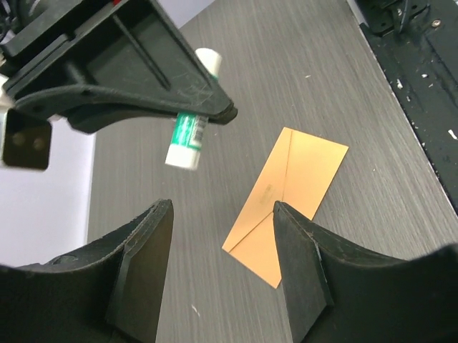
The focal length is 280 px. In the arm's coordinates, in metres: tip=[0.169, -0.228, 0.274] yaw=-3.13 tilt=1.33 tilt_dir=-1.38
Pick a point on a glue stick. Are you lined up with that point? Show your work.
Glue stick: at (183, 155)
Spot straight below the gripper: (349, 253)
Offset right in the image ≈ -0.022 m
Offset up in the image ≈ 0.033 m
Image right, in the arm's axes = (cos(yaw), sin(yaw)) = (cos(-3.13), sin(-3.13)) = (-1.000, -0.012)
Image up, in the arm's axes = (-sin(yaw), cos(yaw)) = (0.012, -1.000)
Move = offset right × image right + offset up × image up = -0.022 × (-1.000, -0.012) + 0.033 × (0.012, -1.000) = (0.022, -0.033) m
New position = tip + move = (0.169, -0.228) + (0.022, -0.033) = (0.191, -0.261) m
Length of the move = √(0.022² + (-0.033)²) = 0.040 m
Lined up (within 0.02 m)? 0.040 ≥ 0.02, so no
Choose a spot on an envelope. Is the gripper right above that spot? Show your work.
Envelope: at (304, 161)
Spot straight below the gripper: (349, 253)
Offset right in the image ≈ -0.041 m
Offset up in the image ≈ 0.135 m
Image right, in the arm's axes = (cos(yaw), sin(yaw)) = (cos(-3.13), sin(-3.13)) = (-1.000, -0.012)
Image up, in the arm's axes = (-sin(yaw), cos(yaw)) = (0.012, -1.000)
Move = offset right × image right + offset up × image up = -0.041 × (-1.000, -0.012) + 0.135 × (0.012, -1.000) = (0.043, -0.135) m
New position = tip + move = (0.169, -0.228) + (0.043, -0.135) = (0.212, -0.363) m
Length of the move = √(0.043² + (-0.135)²) = 0.142 m
Lined up (within 0.02 m)? 0.142 ≥ 0.02, so no
